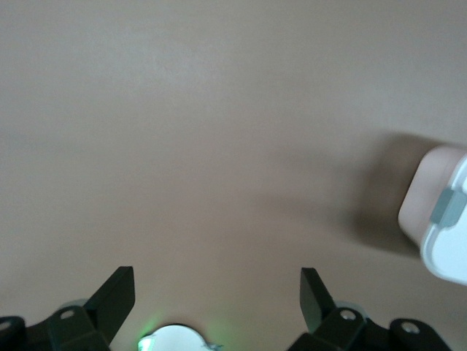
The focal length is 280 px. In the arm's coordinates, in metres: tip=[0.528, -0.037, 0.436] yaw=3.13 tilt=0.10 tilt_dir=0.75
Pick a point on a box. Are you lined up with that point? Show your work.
Box: pixel (445, 219)
Going straight down, the gripper lands at: (246, 176)
Error right in the image ~ 0.323 m
Error up in the image ~ -0.052 m
Image right, in the arm's axes = (cos(yaw), sin(yaw)) = (cos(3.13), sin(3.13)) = (-1.000, 0.012)
Image up, in the arm's axes = (-sin(yaw), cos(yaw)) = (-0.012, -1.000)
Move = error right * image right + error up * image up = 0.323 * (-1.000, 0.012) + (-0.052) * (-0.012, -1.000) = (-0.322, 0.056) m
Goal = tip + move = (0.528, -0.037) + (-0.322, 0.056) = (0.206, 0.019) m
Distance to move = sqrt((-0.322)**2 + 0.056**2) = 0.327 m
Lined up (within 0.02 m)? 0.327 >= 0.02, so no
